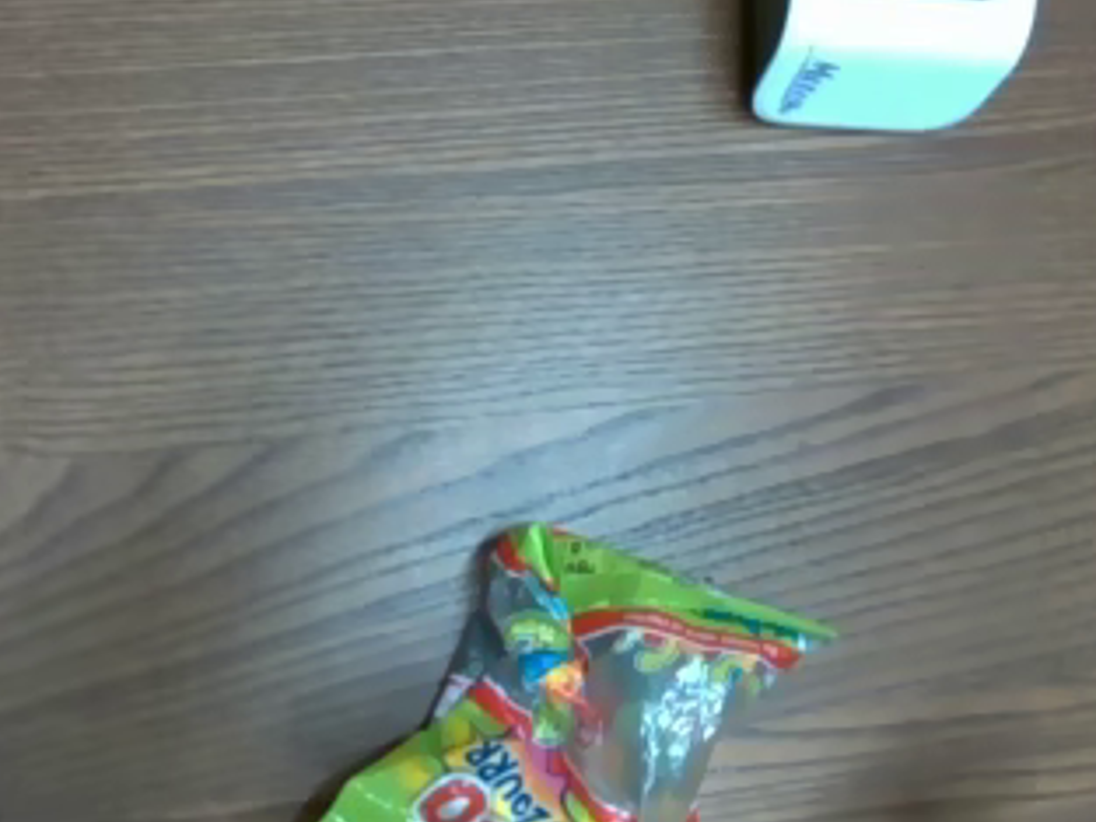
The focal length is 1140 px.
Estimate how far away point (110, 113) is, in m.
0.39
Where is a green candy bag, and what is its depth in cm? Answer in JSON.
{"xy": [597, 757], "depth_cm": 36.8}
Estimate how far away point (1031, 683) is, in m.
0.45
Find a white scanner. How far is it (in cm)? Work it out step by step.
Position in the image: (887, 8)
Opposite edges: (744, 19), (1034, 19)
Span in the image = 1034 − 744 = 290 px
True span ≈ 10.2 cm
Depth = focal length × true span / span in the image = 1140 × 10.2 / 290 = 40.1 cm
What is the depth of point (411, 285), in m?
0.41
